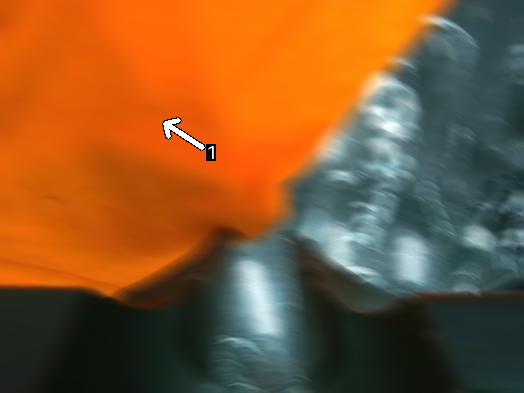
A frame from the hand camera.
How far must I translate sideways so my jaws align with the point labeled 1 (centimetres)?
Left: 3.5cm.
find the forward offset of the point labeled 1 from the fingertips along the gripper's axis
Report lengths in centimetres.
Approximately 1.6cm.
